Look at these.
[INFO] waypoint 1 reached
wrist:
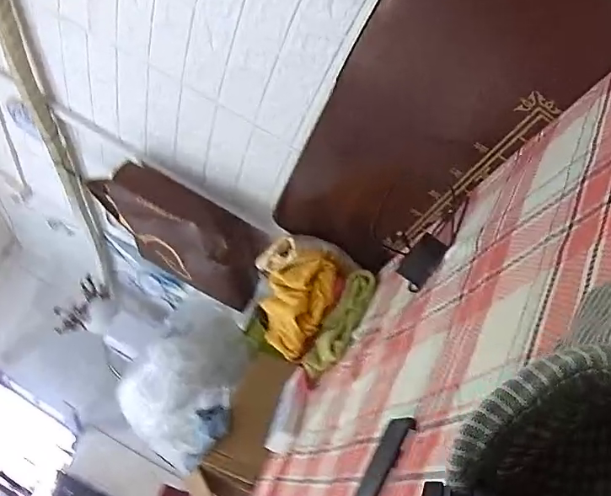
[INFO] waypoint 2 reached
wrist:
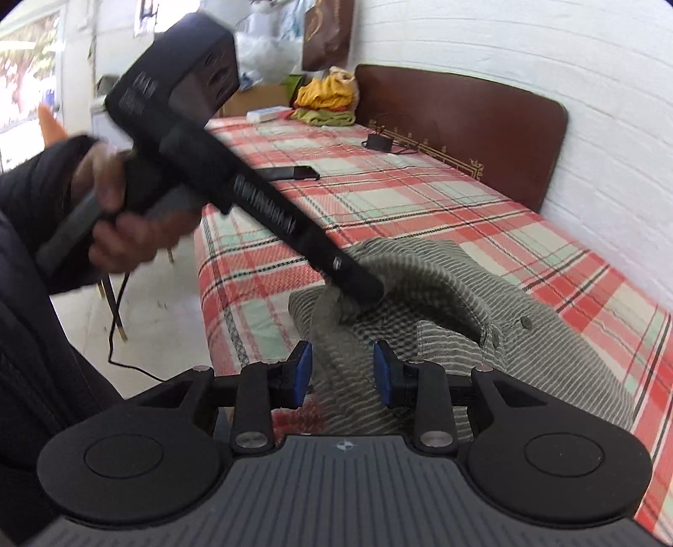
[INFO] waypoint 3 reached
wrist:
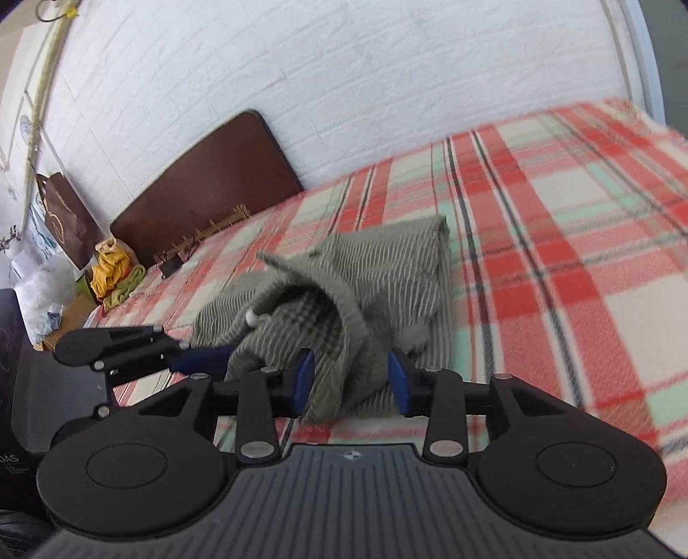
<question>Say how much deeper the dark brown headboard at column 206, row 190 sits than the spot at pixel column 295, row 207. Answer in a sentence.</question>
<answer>The range offset of the dark brown headboard at column 206, row 190 beyond the spot at pixel column 295, row 207 is 13.4 centimetres.</answer>
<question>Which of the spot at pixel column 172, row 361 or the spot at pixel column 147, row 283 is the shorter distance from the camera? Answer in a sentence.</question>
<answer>Measured from the camera, the closer of the spot at pixel column 172, row 361 and the spot at pixel column 147, row 283 is the spot at pixel column 172, row 361.</answer>
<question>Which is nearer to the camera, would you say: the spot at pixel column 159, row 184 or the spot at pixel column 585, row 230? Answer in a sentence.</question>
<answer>In the comparison between the spot at pixel column 159, row 184 and the spot at pixel column 585, row 230, the closer to the camera is the spot at pixel column 585, row 230.</answer>
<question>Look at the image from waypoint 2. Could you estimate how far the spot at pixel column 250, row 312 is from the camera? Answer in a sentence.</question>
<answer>Along the camera's viewing axis, the spot at pixel column 250, row 312 is 27.2 centimetres out.</answer>
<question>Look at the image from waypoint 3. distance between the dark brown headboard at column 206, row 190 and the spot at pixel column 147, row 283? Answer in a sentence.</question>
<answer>The distance from the dark brown headboard at column 206, row 190 to the spot at pixel column 147, row 283 is 39.7 centimetres.</answer>
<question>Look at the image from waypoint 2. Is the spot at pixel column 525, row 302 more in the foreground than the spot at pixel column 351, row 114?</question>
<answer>Yes.</answer>
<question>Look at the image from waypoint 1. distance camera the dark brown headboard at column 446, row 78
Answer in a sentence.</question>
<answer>The dark brown headboard at column 446, row 78 lies at roughly 74.3 centimetres from the camera.</answer>
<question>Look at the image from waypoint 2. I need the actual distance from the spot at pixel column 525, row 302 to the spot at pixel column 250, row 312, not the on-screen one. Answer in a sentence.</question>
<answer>As the crow flies, the spot at pixel column 525, row 302 to the spot at pixel column 250, row 312 is 23.7 centimetres.</answer>
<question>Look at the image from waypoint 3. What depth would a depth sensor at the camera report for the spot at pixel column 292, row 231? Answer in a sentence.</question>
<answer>Looking through the camera, the spot at pixel column 292, row 231 is about 56.8 centimetres away.</answer>
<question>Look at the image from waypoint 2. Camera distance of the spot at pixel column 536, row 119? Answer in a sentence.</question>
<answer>The distance from the camera to the spot at pixel column 536, row 119 comes out to 51.1 centimetres.</answer>
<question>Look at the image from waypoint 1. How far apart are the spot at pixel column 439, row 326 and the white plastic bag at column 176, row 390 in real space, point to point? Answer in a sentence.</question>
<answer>As the crow flies, the spot at pixel column 439, row 326 to the white plastic bag at column 176, row 390 is 104.6 centimetres.</answer>
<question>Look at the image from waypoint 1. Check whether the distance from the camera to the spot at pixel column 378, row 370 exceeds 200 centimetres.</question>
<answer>No.</answer>
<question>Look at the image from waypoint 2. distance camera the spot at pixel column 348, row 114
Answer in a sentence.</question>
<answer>The distance between the lens and the spot at pixel column 348, row 114 is 103.7 centimetres.</answer>
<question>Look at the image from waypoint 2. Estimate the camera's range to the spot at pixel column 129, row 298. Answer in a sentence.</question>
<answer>Seen from the camera, the spot at pixel column 129, row 298 lies at a depth of 113.7 centimetres.</answer>
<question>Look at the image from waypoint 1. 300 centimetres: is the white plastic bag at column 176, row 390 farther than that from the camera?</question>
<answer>No.</answer>
